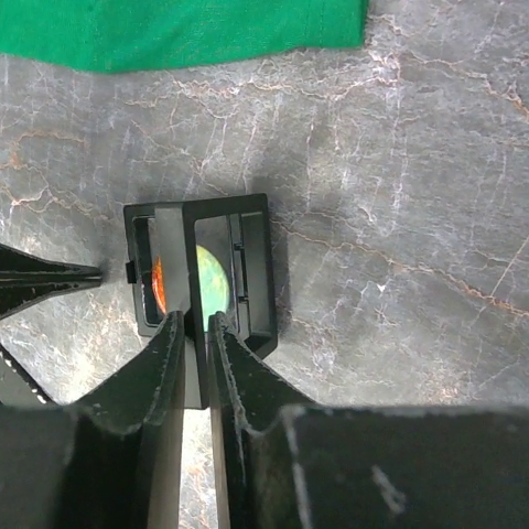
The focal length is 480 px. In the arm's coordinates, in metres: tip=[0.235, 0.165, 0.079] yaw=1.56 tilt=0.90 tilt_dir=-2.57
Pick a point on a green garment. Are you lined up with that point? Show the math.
Green garment: pixel (98, 35)
Where the gripper would land if lowered vertically: (291, 280)
Offset right in the picture ≈ -0.103 m
Offset up in the picture ≈ 0.115 m
Picture right, in the arm's axes = (cos(yaw), sin(yaw)) = (cos(1.56), sin(1.56)) = (0.011, 1.000)
Picture up, in the arm's axes = (-sin(yaw), cos(yaw)) = (-1.000, 0.011)
Move = offset right × picture right + offset up × picture up = -0.103 × (0.011, 1.000) + 0.115 × (-1.000, 0.011) = (-0.116, -0.102) m
Goal = tip + move = (0.235, 0.165) + (-0.116, -0.102) = (0.119, 0.063) m
Length of the move = √((-0.116)² + (-0.102)²) = 0.154 m
Lined up (within 0.02 m)? 0.154 ≥ 0.02, so no
